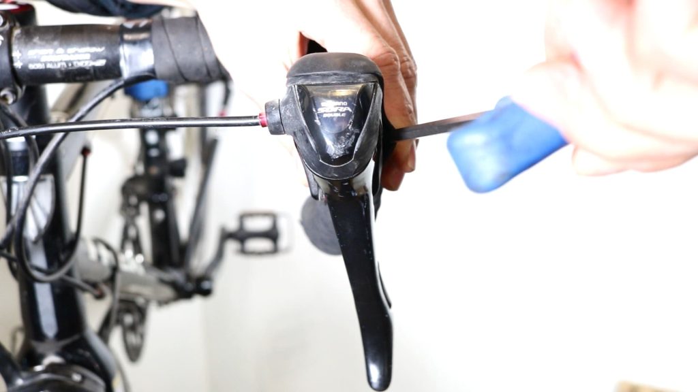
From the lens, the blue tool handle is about 516 millimetres away.
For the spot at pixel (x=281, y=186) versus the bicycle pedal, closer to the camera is the bicycle pedal.
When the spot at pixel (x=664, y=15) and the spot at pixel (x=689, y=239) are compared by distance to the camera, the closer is the spot at pixel (x=664, y=15).
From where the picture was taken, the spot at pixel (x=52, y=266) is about 828 millimetres away.
